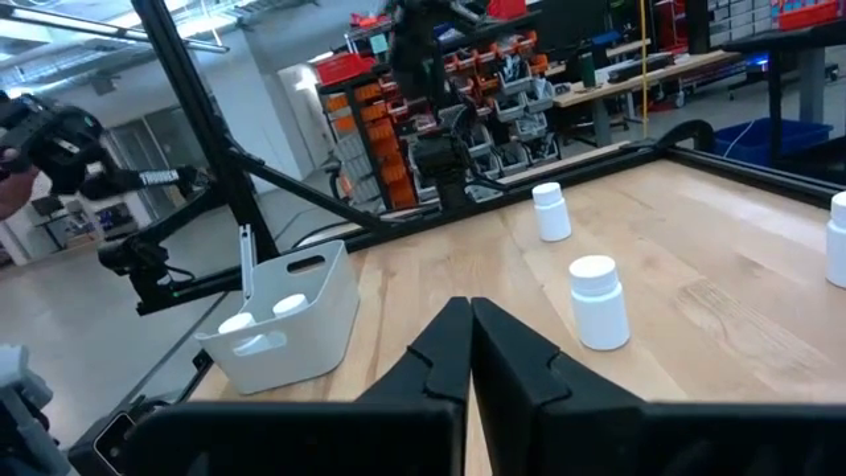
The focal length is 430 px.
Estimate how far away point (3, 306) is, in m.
5.147
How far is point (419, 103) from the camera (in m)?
0.736
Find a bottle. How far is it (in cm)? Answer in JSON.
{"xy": [595, 282], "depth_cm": 33.7}
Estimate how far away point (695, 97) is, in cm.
432.7
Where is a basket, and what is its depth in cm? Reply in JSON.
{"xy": [341, 66], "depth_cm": 264.8}
